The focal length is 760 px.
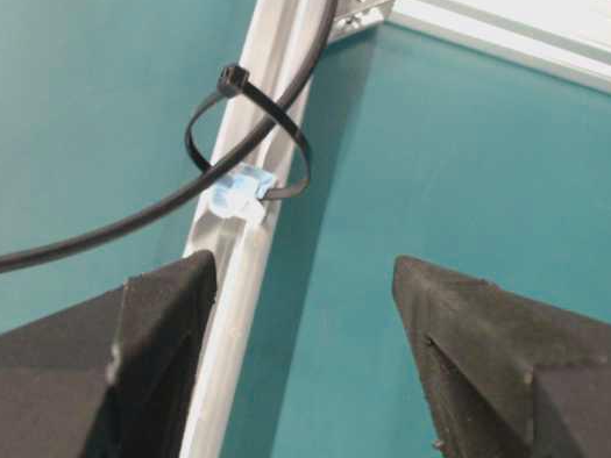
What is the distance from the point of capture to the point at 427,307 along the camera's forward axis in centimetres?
12.7

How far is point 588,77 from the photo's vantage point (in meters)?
0.370

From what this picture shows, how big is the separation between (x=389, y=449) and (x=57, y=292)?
13.8 centimetres

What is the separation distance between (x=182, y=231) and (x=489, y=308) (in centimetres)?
20.7

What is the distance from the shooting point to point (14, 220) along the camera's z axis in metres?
0.286

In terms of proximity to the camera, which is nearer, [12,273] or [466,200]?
[12,273]

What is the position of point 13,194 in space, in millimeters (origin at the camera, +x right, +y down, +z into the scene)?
(-113, -13, 290)

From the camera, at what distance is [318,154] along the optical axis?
328 mm

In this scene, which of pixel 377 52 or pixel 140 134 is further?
pixel 377 52

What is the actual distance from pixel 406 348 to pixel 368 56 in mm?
137

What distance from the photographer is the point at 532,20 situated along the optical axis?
1.149 ft

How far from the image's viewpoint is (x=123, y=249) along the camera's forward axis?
0.956ft

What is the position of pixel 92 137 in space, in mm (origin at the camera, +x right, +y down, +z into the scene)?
(-87, -37, 306)

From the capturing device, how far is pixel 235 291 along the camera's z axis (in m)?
0.268

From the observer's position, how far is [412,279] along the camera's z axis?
0.455 feet

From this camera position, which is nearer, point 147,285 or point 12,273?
point 147,285

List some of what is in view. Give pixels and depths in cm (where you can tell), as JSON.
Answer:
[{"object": "little pale-blue clip", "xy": [239, 194], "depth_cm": 27.3}, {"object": "wire", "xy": [94, 235]}]

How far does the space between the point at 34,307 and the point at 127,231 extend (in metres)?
0.044
